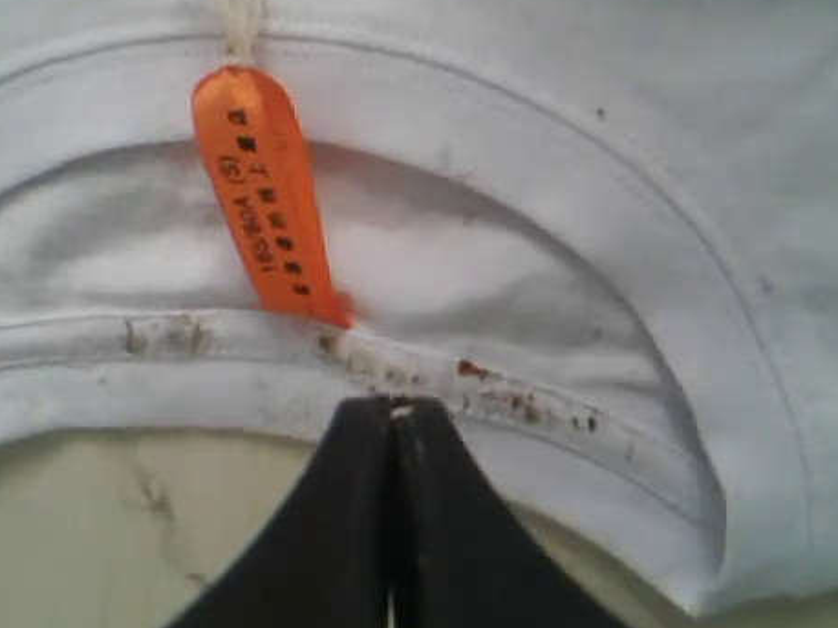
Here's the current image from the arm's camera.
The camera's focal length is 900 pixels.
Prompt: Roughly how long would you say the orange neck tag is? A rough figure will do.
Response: about 5 centimeters

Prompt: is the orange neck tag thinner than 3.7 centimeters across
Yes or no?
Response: yes

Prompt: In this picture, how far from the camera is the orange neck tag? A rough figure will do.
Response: about 15 centimeters

